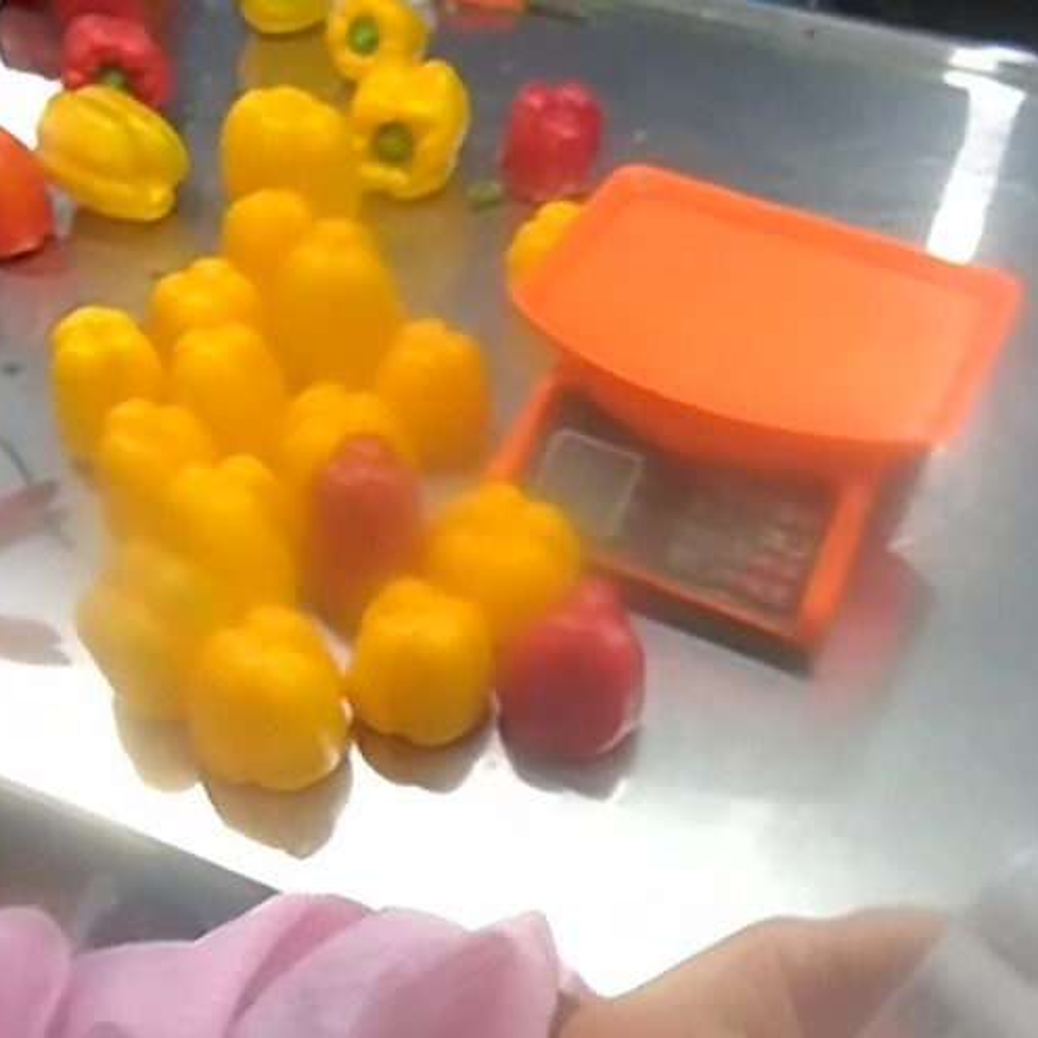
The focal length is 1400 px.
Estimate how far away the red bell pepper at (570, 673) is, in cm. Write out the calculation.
Edges: (584, 578), (584, 770)
Real span ≈ 10.5 cm
Span in the image = 770 - 578 = 192 px
Distance = focal length * real span / span in the image = 1400 * 10.5 / 192 = 76.6 cm
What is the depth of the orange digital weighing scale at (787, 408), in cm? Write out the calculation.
Edges: (512, 272), (940, 448)
Real span ≈ 29.2 cm
Span in the image = sqrt((940 - 512)^2 + (448 - 272)^2) = 463 px
Distance = focal length * real span / span in the image = 1400 * 29.2 / 463 = 88.3 cm
